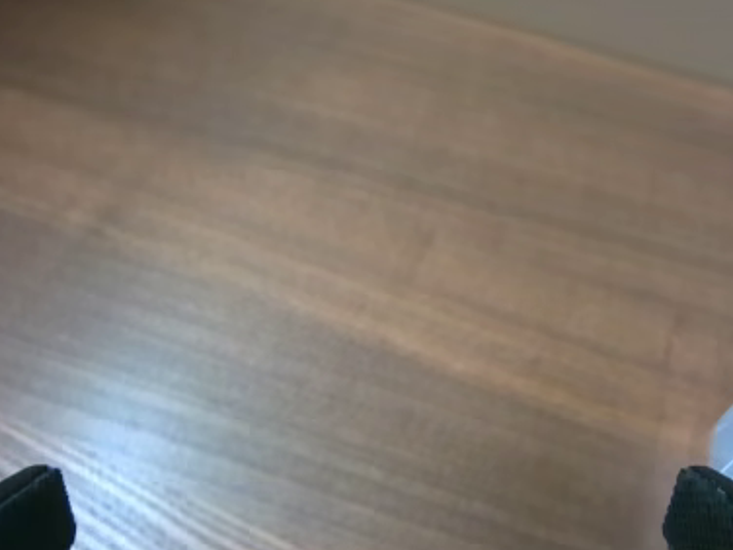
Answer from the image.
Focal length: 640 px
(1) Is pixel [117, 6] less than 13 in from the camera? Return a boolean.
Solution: false
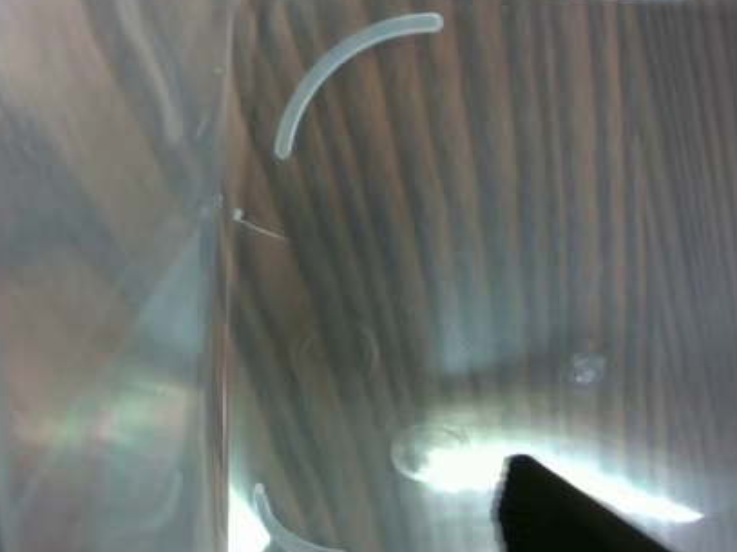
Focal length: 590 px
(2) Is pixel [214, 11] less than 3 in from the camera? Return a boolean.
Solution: false
